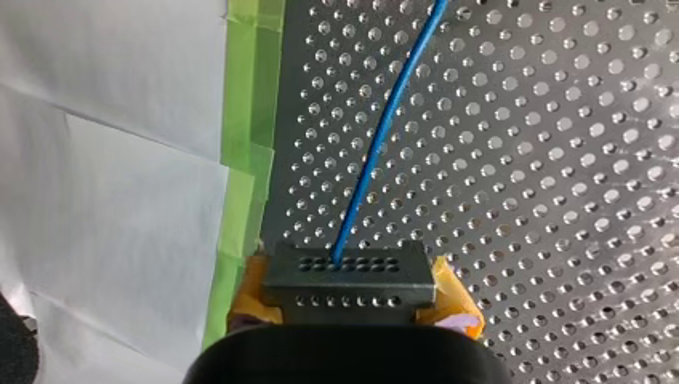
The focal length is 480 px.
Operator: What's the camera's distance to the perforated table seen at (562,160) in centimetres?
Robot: 32.4
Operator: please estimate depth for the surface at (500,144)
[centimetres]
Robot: 33.7
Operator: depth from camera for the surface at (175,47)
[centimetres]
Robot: 41.7
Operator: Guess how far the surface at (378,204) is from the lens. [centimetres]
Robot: 37.9
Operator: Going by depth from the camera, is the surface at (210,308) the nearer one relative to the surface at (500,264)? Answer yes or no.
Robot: No.
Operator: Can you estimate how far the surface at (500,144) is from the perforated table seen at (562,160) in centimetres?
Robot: 4.1
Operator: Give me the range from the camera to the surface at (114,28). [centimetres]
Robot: 43.8
